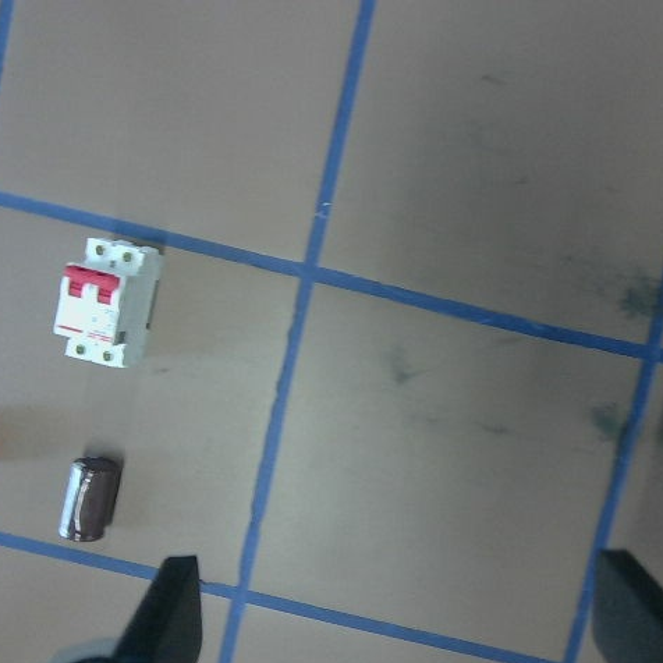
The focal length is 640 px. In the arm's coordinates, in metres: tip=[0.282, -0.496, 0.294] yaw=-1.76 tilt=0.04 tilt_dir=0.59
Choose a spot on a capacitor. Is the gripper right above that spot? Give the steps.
Capacitor: at (91, 493)
Going straight down, the gripper lands at: (369, 384)
Offset right in the image ≈ -0.195 m
Offset up in the image ≈ -0.073 m
Image right, in the arm's axes = (cos(yaw), sin(yaw)) = (cos(-1.76), sin(-1.76)) = (-0.188, -0.982)
Image up, in the arm's axes = (-sin(yaw), cos(yaw)) = (0.982, -0.188)
Move = offset right × image right + offset up × image up = -0.195 × (-0.188, -0.982) + (-0.073) × (0.982, -0.188) = (-0.035, 0.205) m
Goal = tip + move = (0.282, -0.496) + (-0.035, 0.205) = (0.247, -0.291) m
Length of the move = √((-0.035)² + 0.205²) = 0.208 m
Lined up (within 0.02 m)? 0.208 ≥ 0.02, so no
